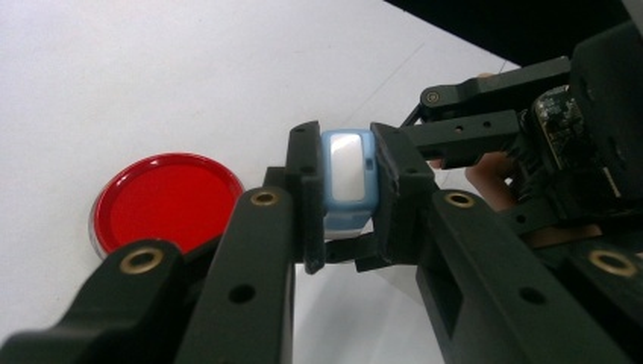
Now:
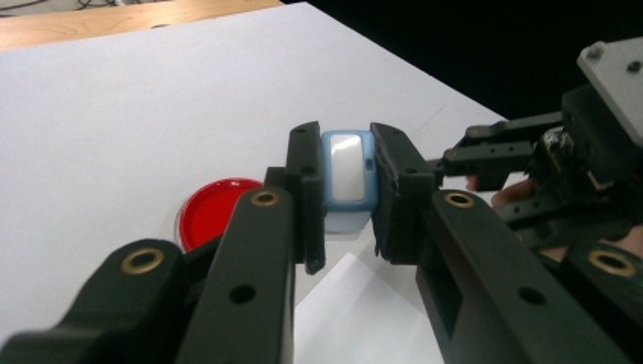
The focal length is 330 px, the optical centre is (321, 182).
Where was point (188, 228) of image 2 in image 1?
[106, 219]
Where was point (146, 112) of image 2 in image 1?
[60, 84]
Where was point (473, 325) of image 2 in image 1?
on the gripper
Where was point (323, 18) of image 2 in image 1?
out of view
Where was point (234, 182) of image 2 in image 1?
[165, 158]
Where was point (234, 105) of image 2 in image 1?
[170, 66]
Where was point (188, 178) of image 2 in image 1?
[114, 158]
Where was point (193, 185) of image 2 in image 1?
[119, 166]
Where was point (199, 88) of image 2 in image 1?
[127, 50]
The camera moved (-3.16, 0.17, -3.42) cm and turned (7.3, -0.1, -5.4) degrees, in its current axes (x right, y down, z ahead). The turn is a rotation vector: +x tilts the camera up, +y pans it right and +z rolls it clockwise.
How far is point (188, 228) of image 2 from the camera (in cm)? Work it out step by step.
In image 1: (106, 219)
Lens distortion: small
Without the rotation = (106, 219) rotated by (-7.3, 0.1, 5.4) degrees = (98, 241)
Parallax in x = 98 - 188 = -90 px
Pixels from centre = 98 - 321 = -223 px
Depth = (focal length * move right - pixels from centre * move ahead) / parallax = (330 * (-3.16) - (-223) * (-3.42)) / (-90) = (-1042.8 - 762.66) / (-90) = -1805.46 / (-90) = 20.1 cm
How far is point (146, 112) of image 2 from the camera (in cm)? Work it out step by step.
In image 1: (60, 84)
Lens distortion: small
Without the rotation = (60, 84) rotated by (-7.3, 0.1, 5.4) degrees = (78, 105)
Parallax in x = 78 - 146 = -68 px
Pixels from centre = 78 - 321 = -243 px
Depth = (focal length * move right - pixels from centre * move ahead) / parallax = (330 * (-3.16) - (-243) * (-3.42)) / (-68) = (-1042.8 - 831.06) / (-68) = -1873.86 / (-68) = 27.6 cm
